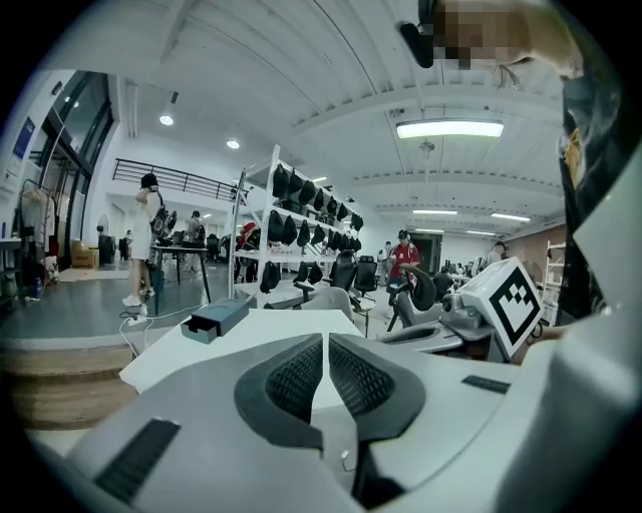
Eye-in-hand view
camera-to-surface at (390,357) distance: 0.07 m.
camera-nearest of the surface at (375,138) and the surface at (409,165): The surface at (375,138).
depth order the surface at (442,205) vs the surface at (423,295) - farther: The surface at (442,205).
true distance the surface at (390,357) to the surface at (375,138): 2.68 m.
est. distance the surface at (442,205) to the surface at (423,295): 4.79 m.
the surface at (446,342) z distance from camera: 0.11 m.
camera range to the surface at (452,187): 2.65 m.
